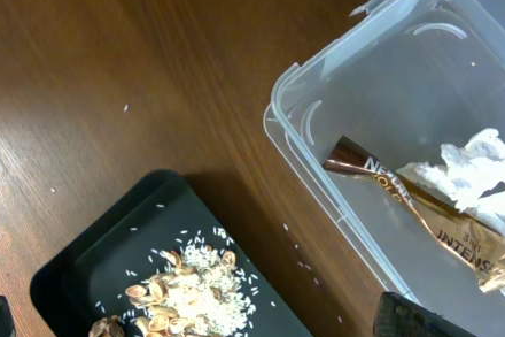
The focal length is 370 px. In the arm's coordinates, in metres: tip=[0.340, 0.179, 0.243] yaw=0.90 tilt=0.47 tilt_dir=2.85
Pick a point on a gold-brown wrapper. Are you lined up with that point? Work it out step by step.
Gold-brown wrapper: at (496, 255)
Where the gripper would land: (247, 214)
Offset right in the image: about 0.186 m
Offset up in the image: about -0.022 m
Image right, in the arm's axes = (cos(yaw), sin(yaw)) = (cos(0.90), sin(0.90)) = (0.622, 0.783)
Image up, in the arm's axes = (-sin(yaw), cos(yaw)) = (-0.783, 0.622)
Move = offset right * image right + offset up * image up = 0.186 * (0.622, 0.783) + (-0.022) * (-0.783, 0.622) = (0.133, 0.132) m
Target = tip + move = (0.340, 0.179) + (0.133, 0.132) = (0.473, 0.311) m
Length of the move = sqrt(0.133^2 + 0.132^2) = 0.187 m
Lined up (within 0.02 m)? 0.187 >= 0.02, so no
